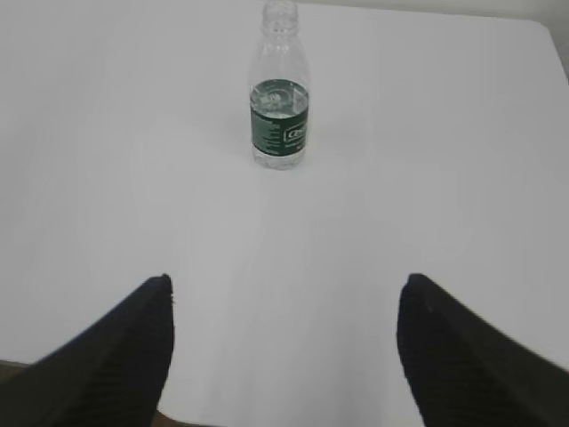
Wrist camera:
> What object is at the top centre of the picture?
A clear plastic bottle
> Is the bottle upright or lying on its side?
The bottle is standing upright.
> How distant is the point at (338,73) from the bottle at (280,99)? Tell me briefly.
My estimate is 19.6cm.
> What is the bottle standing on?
A white tabletop
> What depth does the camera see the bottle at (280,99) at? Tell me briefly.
About 39.7cm.
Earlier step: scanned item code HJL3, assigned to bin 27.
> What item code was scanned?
The scanned item code was HJL3.
